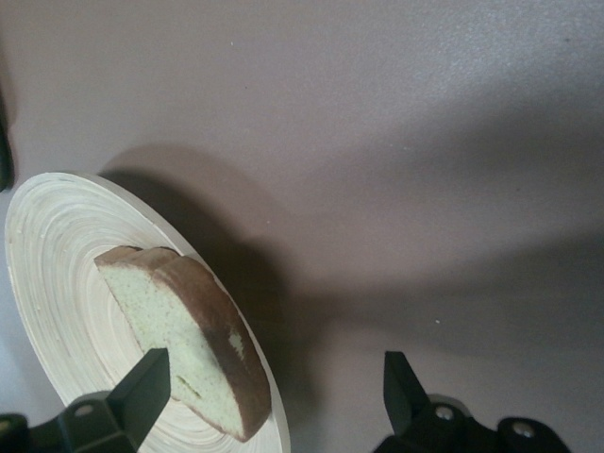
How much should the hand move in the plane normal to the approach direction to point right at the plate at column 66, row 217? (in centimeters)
left 16.2 centimeters / up 5.5 centimeters
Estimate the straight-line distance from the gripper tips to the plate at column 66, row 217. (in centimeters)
20.4 centimeters
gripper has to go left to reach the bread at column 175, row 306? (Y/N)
Y
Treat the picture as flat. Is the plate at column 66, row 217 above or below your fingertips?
above
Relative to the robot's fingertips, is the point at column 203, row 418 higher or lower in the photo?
lower
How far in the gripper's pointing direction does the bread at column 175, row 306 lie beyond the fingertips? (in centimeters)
1.5 centimeters
